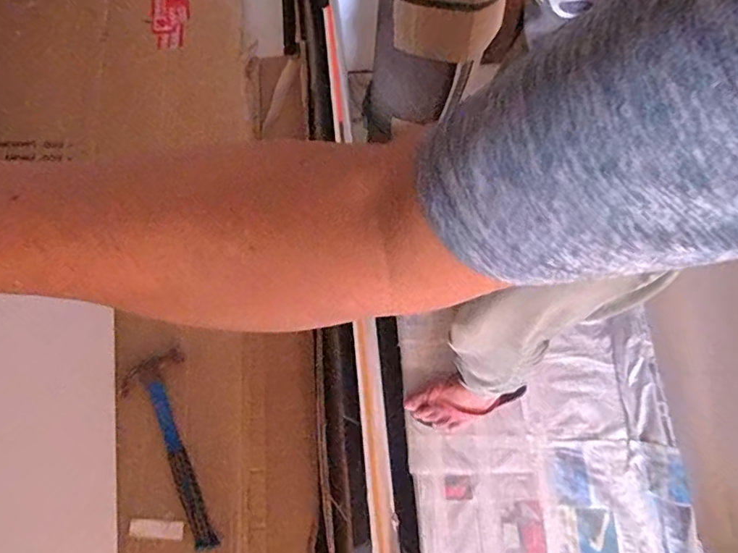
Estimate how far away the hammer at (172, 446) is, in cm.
76.9
